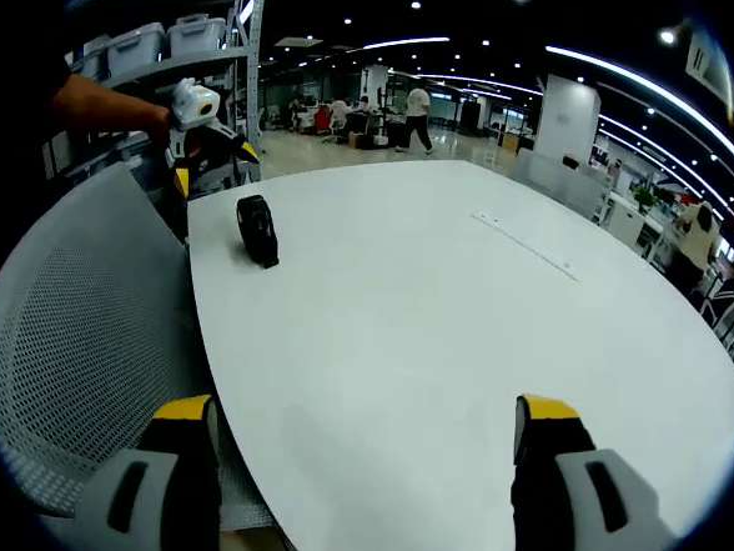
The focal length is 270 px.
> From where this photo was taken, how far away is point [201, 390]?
Approx. 22 centimetres
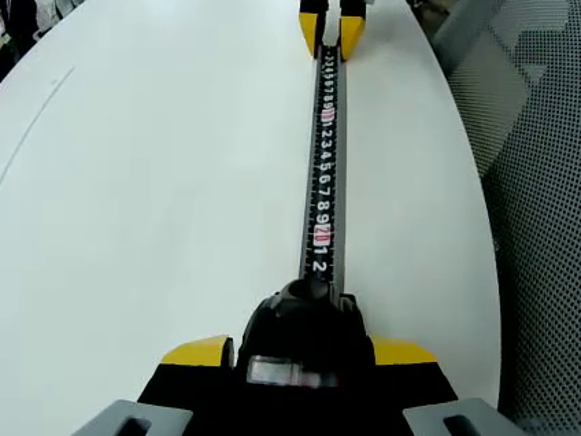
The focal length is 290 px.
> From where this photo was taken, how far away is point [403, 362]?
Approx. 8 centimetres
